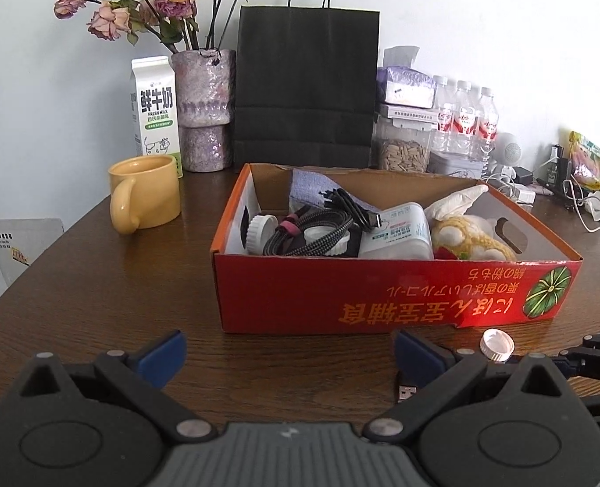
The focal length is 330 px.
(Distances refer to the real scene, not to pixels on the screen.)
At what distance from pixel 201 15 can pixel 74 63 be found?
347 mm

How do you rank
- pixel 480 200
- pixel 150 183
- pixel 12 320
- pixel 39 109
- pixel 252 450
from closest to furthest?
1. pixel 252 450
2. pixel 12 320
3. pixel 150 183
4. pixel 480 200
5. pixel 39 109

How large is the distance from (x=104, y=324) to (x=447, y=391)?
0.262 meters

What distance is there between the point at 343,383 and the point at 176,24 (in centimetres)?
59.3

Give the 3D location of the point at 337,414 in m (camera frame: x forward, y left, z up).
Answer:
(0.181, -0.024, -0.105)

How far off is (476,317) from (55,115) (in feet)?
3.123

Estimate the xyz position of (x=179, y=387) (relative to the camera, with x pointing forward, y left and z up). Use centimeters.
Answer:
(19.1, 7.9, -9.5)

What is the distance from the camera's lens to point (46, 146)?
2.159ft

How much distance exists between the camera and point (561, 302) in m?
0.245

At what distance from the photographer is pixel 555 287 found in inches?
9.14

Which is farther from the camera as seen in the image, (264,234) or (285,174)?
(285,174)

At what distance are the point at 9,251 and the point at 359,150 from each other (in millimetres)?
1150

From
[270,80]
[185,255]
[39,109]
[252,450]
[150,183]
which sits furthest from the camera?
[39,109]

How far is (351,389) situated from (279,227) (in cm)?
17.5

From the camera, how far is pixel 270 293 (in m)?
0.216

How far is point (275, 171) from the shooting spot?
1.326 feet

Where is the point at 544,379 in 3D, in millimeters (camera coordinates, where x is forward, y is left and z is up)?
(69, -71, -39)

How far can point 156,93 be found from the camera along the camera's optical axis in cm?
48.2

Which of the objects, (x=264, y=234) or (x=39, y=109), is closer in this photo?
(x=264, y=234)

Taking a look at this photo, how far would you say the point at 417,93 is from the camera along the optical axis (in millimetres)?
518

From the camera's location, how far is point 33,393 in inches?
2.38

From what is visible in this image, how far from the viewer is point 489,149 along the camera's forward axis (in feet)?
2.118

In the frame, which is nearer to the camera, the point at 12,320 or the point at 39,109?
the point at 12,320
